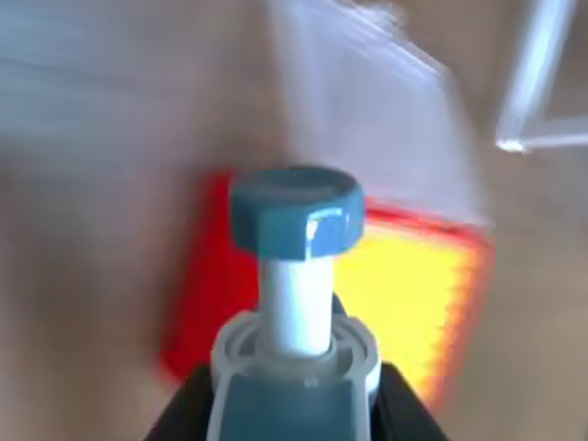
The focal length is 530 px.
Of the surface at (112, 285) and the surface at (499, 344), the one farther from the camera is the surface at (499, 344).
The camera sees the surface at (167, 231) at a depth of 20 cm.
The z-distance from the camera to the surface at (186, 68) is 19 cm.
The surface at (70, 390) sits 19 cm from the camera.
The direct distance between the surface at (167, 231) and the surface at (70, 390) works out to 7 cm.
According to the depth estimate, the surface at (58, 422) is 19 cm from the camera.
